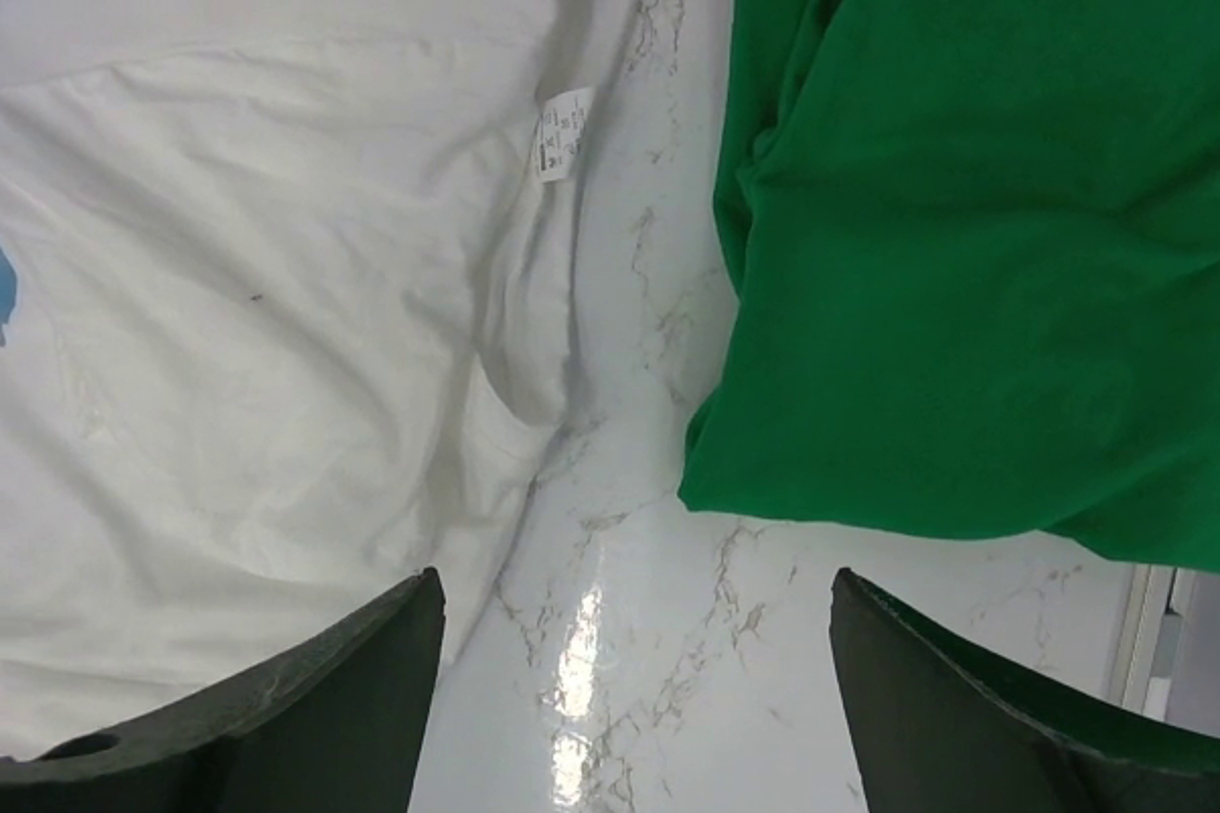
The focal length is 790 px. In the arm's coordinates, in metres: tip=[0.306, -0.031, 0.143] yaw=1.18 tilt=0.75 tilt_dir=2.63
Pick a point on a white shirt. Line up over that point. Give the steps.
White shirt: pixel (242, 341)
Going straight down, the gripper lands at: (596, 497)
Gap right in the image ≈ -0.112 m
Gap up in the image ≈ 0.053 m
Image right, in the arm's axes = (cos(yaw), sin(yaw)) = (cos(1.18), sin(1.18)) = (0.381, 0.925)
Image up, in the arm's axes = (-sin(yaw), cos(yaw)) = (-0.925, 0.381)
Move = gap right × image right + gap up × image up = -0.112 × (0.381, 0.925) + 0.053 × (-0.925, 0.381) = (-0.092, -0.083) m
Target = tip + move = (0.306, -0.031) + (-0.092, -0.083) = (0.214, -0.114) m
Length of the move = √((-0.092)² + (-0.083)²) = 0.124 m
Already lined up (within 0.02 m)? 0.124 ≥ 0.02, so no
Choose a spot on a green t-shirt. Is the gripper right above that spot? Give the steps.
Green t-shirt: pixel (1014, 260)
Going straight down, the gripper lands at: (596, 497)
Gap right in the image ≈ 0.118 m
Gap up in the image ≈ 0.074 m
Image right, in the arm's axes = (cos(yaw), sin(yaw)) = (cos(1.18), sin(1.18)) = (0.381, 0.925)
Image up, in the arm's axes = (-sin(yaw), cos(yaw)) = (-0.925, 0.381)
Move = gap right × image right + gap up × image up = 0.118 × (0.381, 0.925) + 0.074 × (-0.925, 0.381) = (-0.023, 0.137) m
Target = tip + move = (0.306, -0.031) + (-0.023, 0.137) = (0.283, 0.106) m
Length of the move = √((-0.023)² + 0.137²) = 0.139 m
Lined up (within 0.02 m)? 0.139 ≥ 0.02, so no
